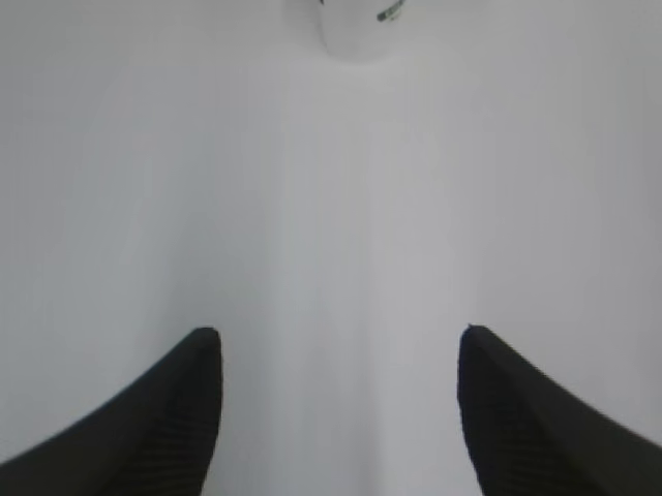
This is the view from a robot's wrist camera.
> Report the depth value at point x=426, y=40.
Its depth is about 400 millimetres.
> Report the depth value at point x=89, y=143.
371 millimetres.
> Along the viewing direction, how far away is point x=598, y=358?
It's roughly 310 millimetres from the lens.
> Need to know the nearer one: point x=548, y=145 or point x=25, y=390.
Point x=25, y=390 is closer.
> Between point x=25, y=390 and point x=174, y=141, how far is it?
The distance is about 186 millimetres.
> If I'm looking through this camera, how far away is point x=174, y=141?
Looks like 371 millimetres.
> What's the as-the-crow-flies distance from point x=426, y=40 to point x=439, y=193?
Around 132 millimetres.
